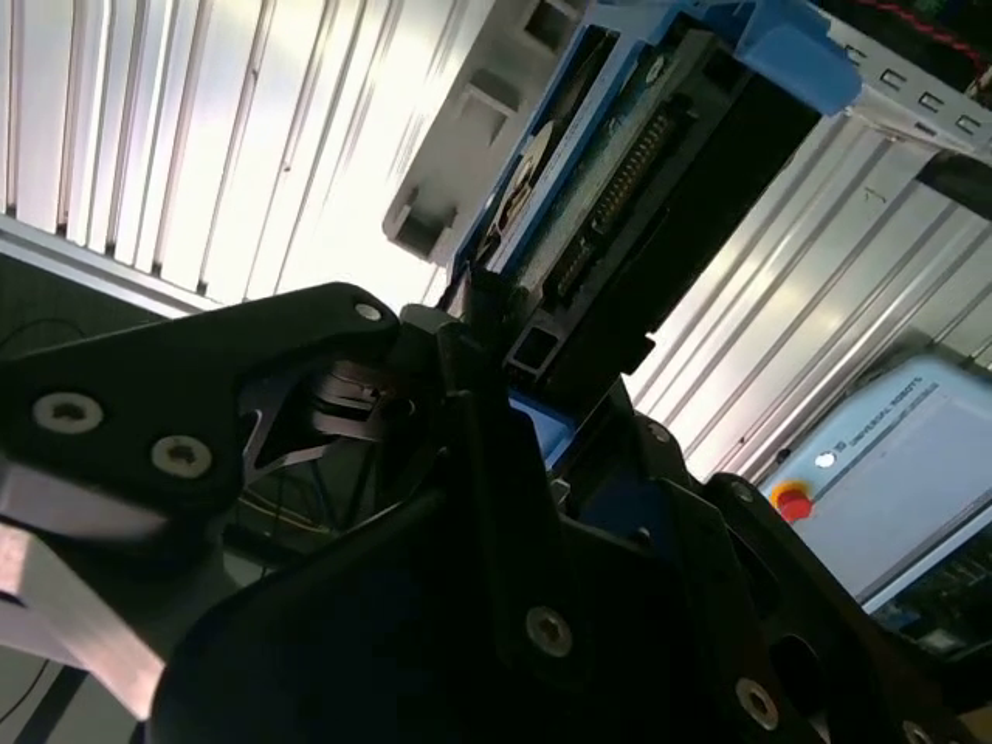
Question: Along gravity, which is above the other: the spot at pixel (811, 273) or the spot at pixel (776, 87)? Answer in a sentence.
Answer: It's the spot at pixel (776, 87).

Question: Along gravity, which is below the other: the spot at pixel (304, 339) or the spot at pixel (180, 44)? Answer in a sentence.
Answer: It's the spot at pixel (180, 44).

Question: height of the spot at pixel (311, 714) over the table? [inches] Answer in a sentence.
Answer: Its height is 17.7 inches.

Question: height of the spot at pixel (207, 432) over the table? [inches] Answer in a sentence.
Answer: Its height is 16.6 inches.

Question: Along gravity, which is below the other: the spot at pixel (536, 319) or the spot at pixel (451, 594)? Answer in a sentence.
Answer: The spot at pixel (536, 319) is lower.

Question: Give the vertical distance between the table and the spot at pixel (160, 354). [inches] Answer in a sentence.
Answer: Its height is 16.2 inches.

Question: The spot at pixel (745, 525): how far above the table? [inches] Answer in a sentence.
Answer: Its height is 15.6 inches.

